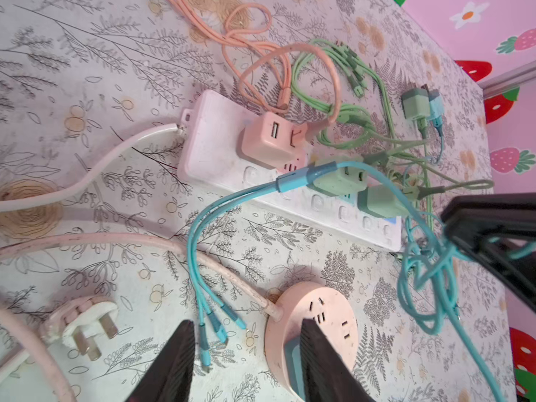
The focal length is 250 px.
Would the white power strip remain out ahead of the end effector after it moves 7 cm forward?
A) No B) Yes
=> B
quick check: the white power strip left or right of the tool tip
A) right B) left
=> B
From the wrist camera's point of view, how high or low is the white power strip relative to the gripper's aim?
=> Up 1.0 cm
